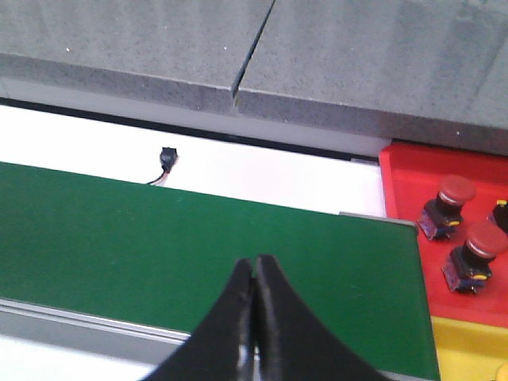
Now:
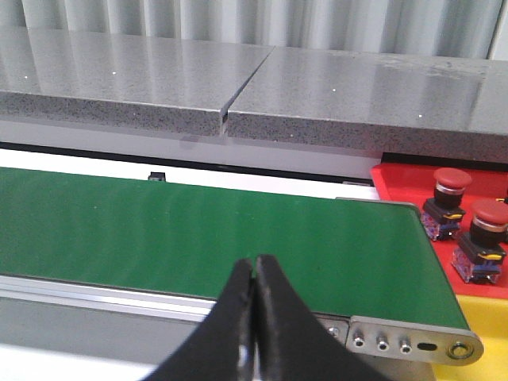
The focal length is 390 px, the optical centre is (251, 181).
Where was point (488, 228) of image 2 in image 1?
[478, 254]
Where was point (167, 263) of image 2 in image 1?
[182, 295]
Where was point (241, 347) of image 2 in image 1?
on the gripper
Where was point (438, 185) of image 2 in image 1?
[441, 193]
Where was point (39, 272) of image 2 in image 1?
[71, 305]
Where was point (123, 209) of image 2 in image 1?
[139, 225]
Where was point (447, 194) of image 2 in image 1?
[448, 203]
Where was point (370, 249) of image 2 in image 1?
[364, 281]
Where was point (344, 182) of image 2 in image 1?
[353, 160]
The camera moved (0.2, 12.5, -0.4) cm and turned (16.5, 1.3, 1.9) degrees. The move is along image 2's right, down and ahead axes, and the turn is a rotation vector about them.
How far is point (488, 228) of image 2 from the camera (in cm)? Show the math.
Same point in image 1: (478, 254)
Lens distortion: small
Corrected for the turn = (478, 254) rotated by (-16.5, -1.3, -1.9) degrees = (493, 370)
Disparity in y = 370 - 228 = 142 px
Pixels from centre = 370 - 181 = 189 px
Depth = (focal length × move down - pixels from centre × move ahead) / disparity = (390 × 12.5 - 189 × (-0.4)) / 142 = (4875 - (-75.6)) / 142 = 4950.6 / 142 = 34.9 cm
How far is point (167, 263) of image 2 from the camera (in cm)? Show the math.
Same point in image 1: (182, 295)
Lens distortion: small
Corrected for the turn = (182, 295) rotated by (-16.5, -1.3, -1.9) degrees = (169, 436)
Disparity in y = 436 - 263 = 173 px
Pixels from centre = 436 - 181 = 255 px
Depth = (focal length × move down - pixels from centre × move ahead) / disparity = (390 × 12.5 - 255 × (-0.4)) / 173 = (4875 - (-102)) / 173 = 4977 / 173 = 28.8 cm
